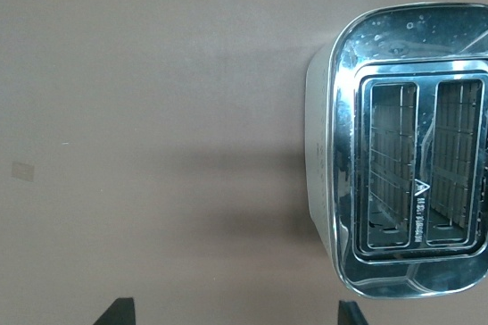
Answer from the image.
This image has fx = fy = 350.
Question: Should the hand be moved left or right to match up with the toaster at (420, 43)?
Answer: From what I can see, right.

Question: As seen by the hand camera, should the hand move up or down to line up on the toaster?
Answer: Up in the wrist-cam view.

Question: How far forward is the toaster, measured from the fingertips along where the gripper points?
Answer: Estimated 115 millimetres.

